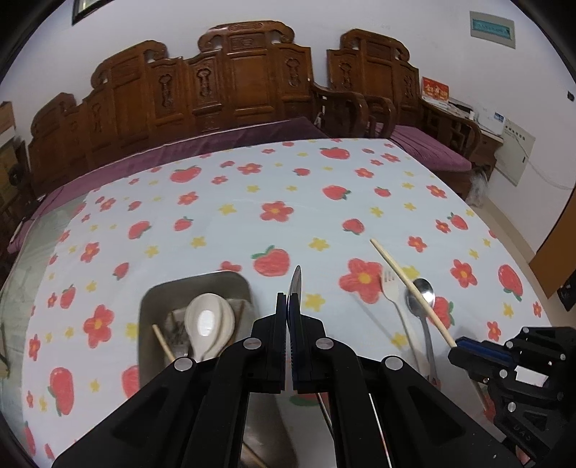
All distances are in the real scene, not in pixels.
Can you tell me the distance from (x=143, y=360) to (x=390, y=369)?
0.206 m

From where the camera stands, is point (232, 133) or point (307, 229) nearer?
point (307, 229)

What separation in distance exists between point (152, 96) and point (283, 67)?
74.3 cm

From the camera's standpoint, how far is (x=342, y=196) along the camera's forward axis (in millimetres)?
400

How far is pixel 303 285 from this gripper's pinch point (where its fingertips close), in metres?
0.142

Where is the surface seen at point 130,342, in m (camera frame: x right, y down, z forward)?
(-0.198, 0.123, 0.207)

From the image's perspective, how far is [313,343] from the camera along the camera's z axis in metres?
0.084

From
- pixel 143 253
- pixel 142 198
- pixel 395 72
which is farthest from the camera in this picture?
pixel 395 72

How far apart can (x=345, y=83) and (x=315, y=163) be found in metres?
0.978

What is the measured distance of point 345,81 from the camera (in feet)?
3.349

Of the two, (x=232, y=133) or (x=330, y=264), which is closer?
(x=330, y=264)

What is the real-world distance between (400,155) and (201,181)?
21.62 inches

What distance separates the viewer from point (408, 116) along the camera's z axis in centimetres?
116.0

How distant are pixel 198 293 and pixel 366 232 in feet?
0.846

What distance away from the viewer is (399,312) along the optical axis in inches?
9.39

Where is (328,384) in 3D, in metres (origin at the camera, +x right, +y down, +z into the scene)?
(0.014, 0.049, 0.065)

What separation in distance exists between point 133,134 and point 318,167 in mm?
1131

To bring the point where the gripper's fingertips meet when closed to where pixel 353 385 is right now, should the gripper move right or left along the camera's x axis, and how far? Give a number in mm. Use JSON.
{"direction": "right", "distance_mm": 21}

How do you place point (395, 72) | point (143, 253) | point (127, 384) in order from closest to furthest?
point (127, 384) → point (143, 253) → point (395, 72)

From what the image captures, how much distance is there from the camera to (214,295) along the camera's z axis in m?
0.224

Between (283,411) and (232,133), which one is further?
(232,133)

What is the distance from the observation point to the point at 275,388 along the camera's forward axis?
6.5cm

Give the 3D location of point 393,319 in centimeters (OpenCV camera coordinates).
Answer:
(12.7, 9.0, 23.3)

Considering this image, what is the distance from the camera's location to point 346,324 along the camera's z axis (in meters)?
0.233

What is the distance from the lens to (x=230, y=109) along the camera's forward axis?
998mm

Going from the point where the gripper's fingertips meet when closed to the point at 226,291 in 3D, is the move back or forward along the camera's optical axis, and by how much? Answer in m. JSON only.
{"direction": "forward", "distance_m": 0.106}

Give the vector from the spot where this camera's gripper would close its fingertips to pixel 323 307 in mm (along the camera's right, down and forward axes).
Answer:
(41, 39, 119)
